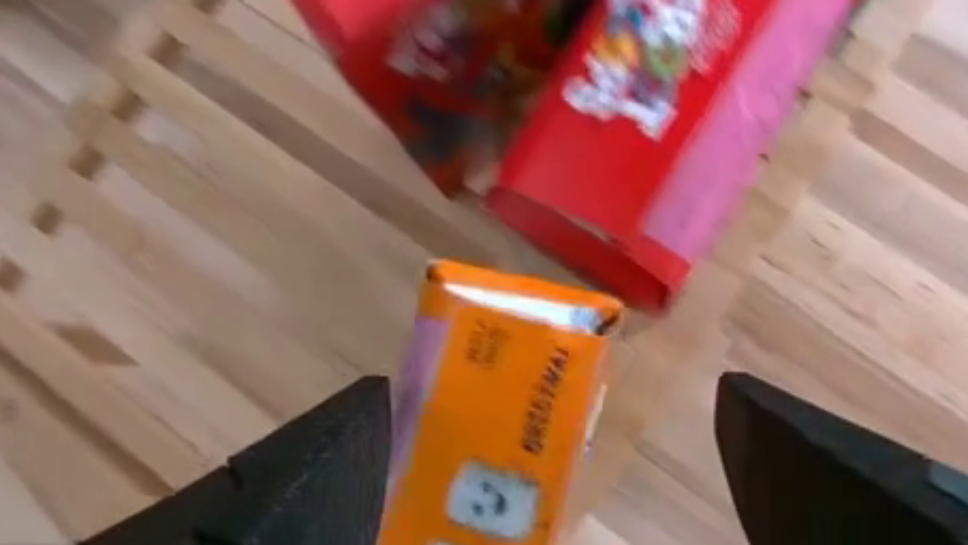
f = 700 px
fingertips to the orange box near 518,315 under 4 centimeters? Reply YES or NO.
YES.

